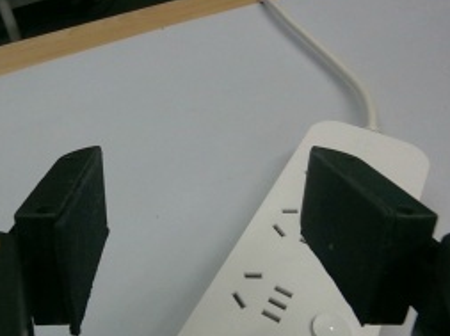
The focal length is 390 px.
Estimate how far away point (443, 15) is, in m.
0.385
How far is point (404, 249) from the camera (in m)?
0.076
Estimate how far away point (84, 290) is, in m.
0.088
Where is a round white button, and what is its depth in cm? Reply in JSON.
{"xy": [331, 331], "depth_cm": 15.1}
